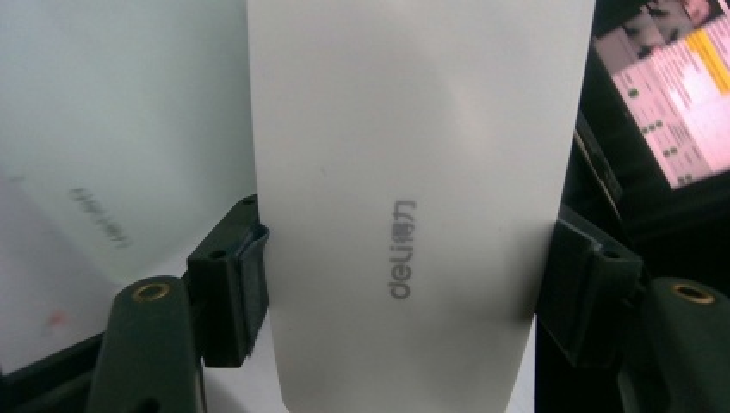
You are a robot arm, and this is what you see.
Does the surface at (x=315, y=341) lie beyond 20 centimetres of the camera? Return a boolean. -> False
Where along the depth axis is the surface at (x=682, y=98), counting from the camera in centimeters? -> 116.3 centimetres.
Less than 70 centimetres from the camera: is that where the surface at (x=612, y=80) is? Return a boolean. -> False
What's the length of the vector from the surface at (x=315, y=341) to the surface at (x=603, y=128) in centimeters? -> 154.1 centimetres.
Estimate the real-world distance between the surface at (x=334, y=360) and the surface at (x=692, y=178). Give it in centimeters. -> 147.8 centimetres.
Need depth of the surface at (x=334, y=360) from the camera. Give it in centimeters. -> 9.2 centimetres.
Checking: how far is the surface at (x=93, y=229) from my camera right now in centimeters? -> 11.8 centimetres.
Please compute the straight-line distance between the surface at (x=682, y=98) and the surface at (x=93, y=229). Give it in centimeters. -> 154.3 centimetres.
